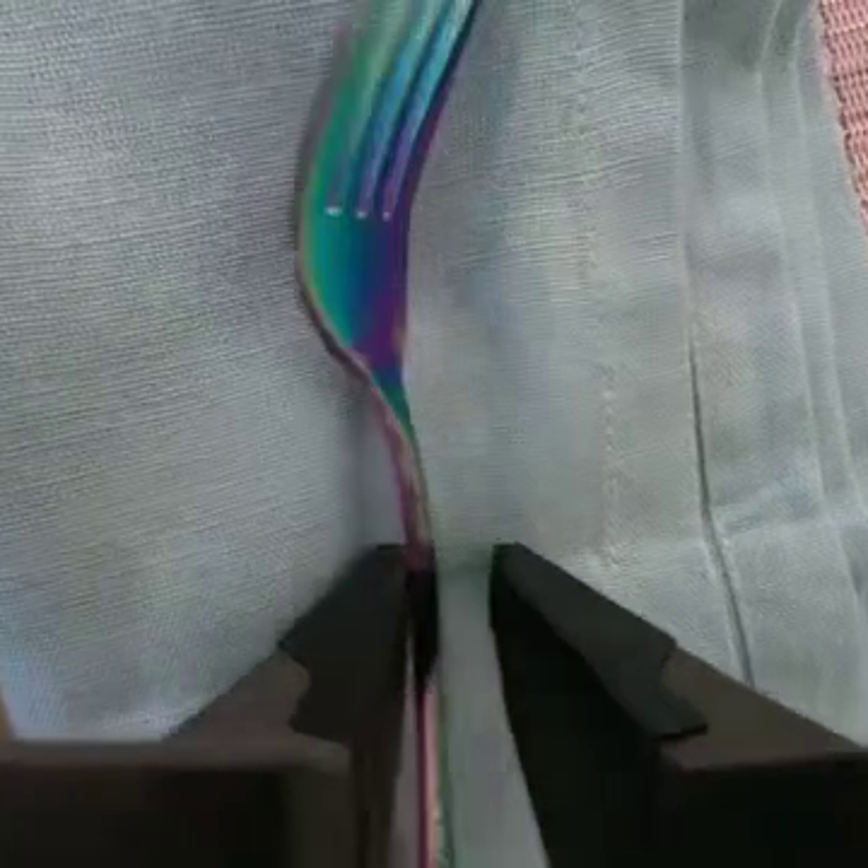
What distance along the pointing axis separates the jaws from the iridescent fork, in cm? Leave out the unit. Answer: 1.3
Give the lateral move that would center the gripper on the iridescent fork. [cm] Leave out the unit. Count left as positive. Answer: 0.7
The iridescent fork: how far above or below the gripper axis, as the wrist camera sees it, in cm? Leave out the unit. Use signs: + is up. Answer: 6.9
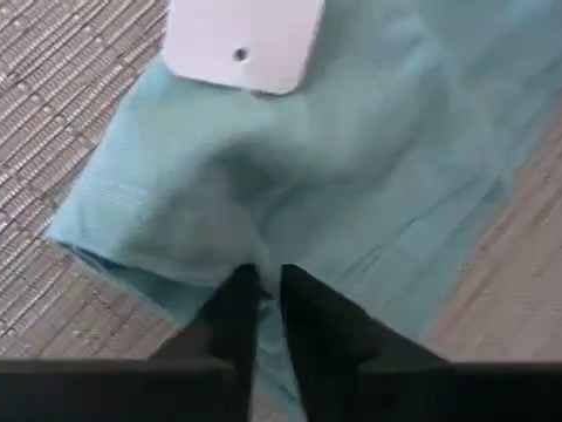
What distance along the pointing axis separates the jaws from the white tag, in cm? Leave out the unit. Answer: 0.7
Give the lateral move that would center the gripper on the white tag. [cm] Leave out the unit. Use signs: + is left. Answer: 0.9
The white tag: how far above or below the gripper axis, as the wrist camera sees it, in cm? Leave out the unit. Count up as positive. Answer: 6.4
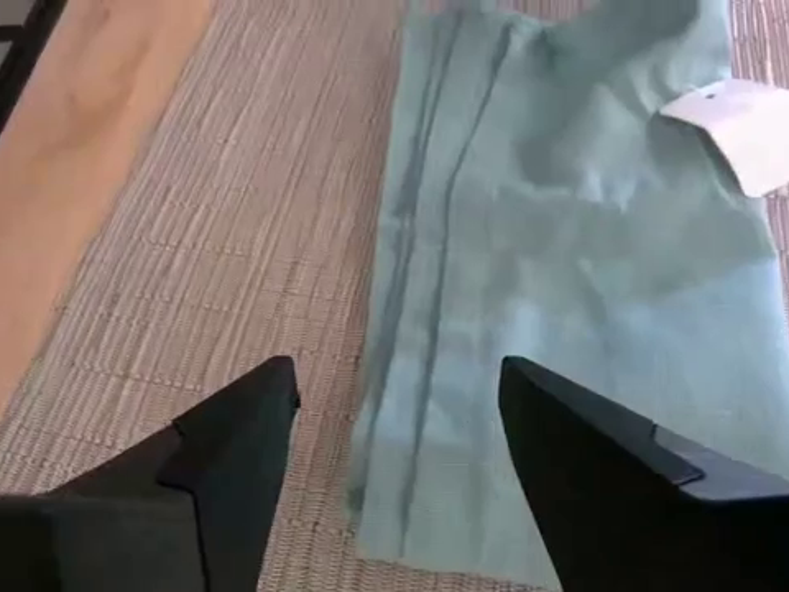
What distance along the pointing axis separates the jaws from the white tag, in cm? Leave out the unit. Answer: 8.6
Give the lateral move that would center the gripper on the white tag. [cm] Leave out the unit. Count left as positive. Answer: -12.5
The white tag: how far above or below the gripper axis, as the wrist camera sees it, in cm? Leave out the unit. Use signs: + is up. Answer: 4.4
